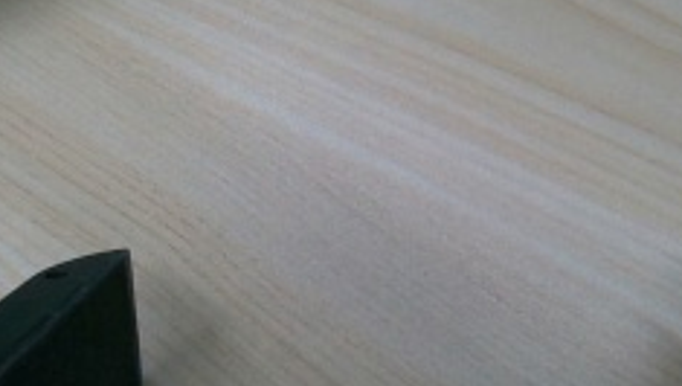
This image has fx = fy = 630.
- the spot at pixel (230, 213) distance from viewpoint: 11.3 cm
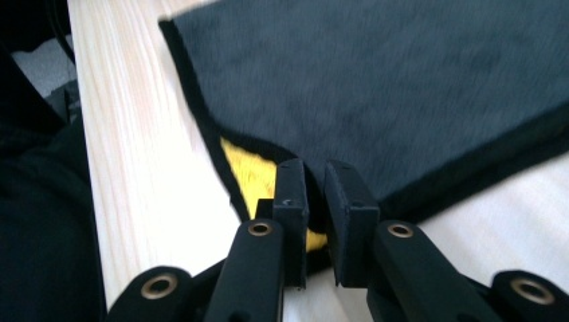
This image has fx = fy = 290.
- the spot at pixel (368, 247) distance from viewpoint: 7.2 cm
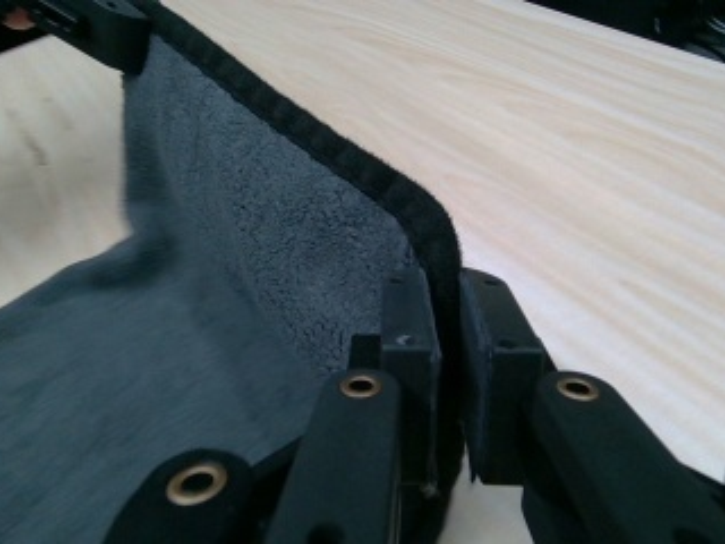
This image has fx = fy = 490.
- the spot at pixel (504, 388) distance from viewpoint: 7.1 cm
